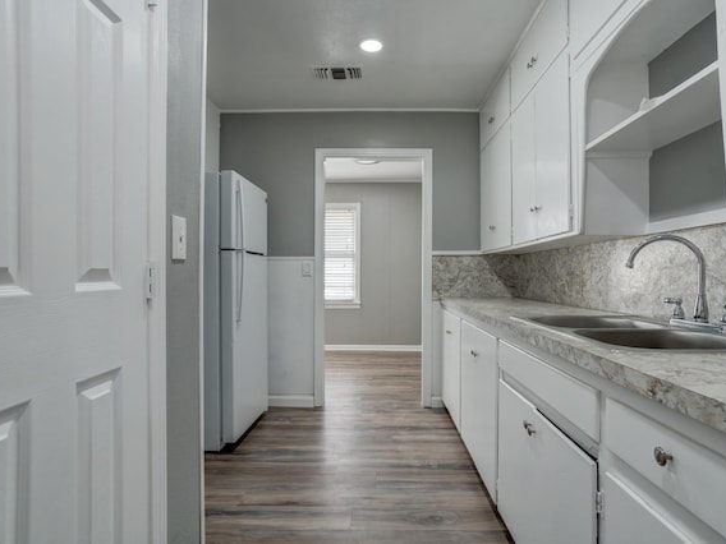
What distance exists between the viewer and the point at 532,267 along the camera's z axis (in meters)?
3.06

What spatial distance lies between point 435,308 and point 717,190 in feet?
7.25

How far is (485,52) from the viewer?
2582 millimetres

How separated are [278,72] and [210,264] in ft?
4.48

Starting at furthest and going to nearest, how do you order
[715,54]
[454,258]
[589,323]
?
[454,258]
[589,323]
[715,54]

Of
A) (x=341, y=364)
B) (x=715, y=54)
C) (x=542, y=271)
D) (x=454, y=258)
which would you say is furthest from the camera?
(x=341, y=364)

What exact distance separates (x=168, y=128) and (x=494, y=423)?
168cm

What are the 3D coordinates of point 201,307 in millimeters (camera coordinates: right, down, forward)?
(-523, 114, 1398)

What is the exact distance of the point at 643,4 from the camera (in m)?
1.28

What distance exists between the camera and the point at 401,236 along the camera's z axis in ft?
19.3

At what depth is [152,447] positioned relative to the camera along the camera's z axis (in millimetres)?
1102

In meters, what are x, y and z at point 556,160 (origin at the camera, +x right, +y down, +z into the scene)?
(0.89, -0.51, 1.93)

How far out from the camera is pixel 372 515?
6.24 ft

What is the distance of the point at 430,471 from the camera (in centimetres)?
230

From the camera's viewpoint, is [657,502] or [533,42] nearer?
[657,502]

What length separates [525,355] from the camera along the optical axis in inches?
57.5

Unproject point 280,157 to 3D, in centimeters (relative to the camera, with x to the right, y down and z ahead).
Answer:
(-67, -94, 350)

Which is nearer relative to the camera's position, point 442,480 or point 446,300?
point 442,480

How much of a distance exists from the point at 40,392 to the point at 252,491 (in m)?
1.64

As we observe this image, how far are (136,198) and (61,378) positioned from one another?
1.43ft

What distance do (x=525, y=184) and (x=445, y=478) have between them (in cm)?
165

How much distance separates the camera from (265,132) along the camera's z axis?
3514 millimetres

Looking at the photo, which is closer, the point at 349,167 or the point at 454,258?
the point at 454,258
